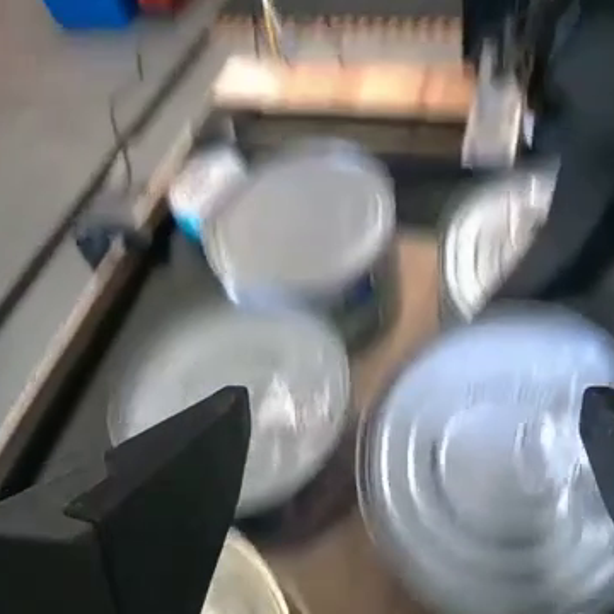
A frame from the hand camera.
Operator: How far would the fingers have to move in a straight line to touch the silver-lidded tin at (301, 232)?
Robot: 14.5 centimetres
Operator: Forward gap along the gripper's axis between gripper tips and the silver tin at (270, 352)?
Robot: 9.1 centimetres
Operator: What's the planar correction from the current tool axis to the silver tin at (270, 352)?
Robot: left by 4.7 centimetres, down by 2.8 centimetres
